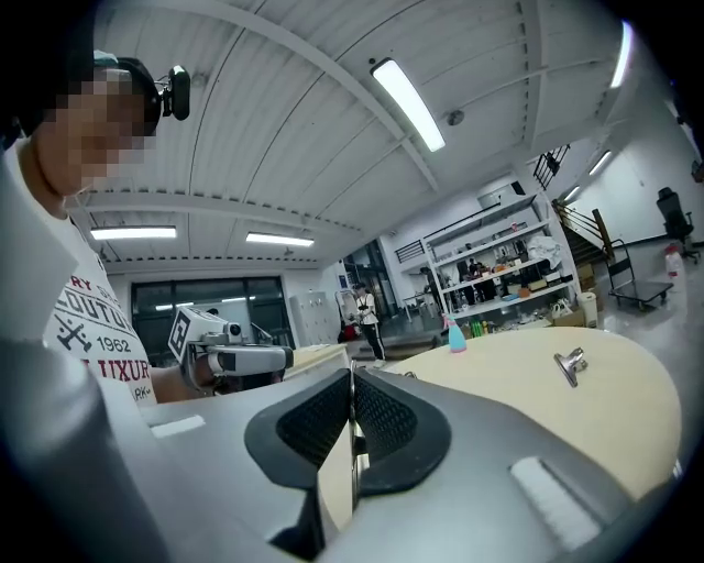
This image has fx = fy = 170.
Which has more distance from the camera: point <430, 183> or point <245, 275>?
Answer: Between point <245, 275> and point <430, 183>, the one lying at greater depth is point <245, 275>.
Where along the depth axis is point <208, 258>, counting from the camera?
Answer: Measured from the camera, point <208, 258> is 8.5 ft away.
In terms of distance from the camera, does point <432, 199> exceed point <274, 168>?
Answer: Yes
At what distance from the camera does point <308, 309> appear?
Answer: From the look of it, point <308, 309> is 11.4 ft from the camera.
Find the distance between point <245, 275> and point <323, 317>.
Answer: Point <323, 317> lies at a distance from point <245, 275> of about 6.5 ft.
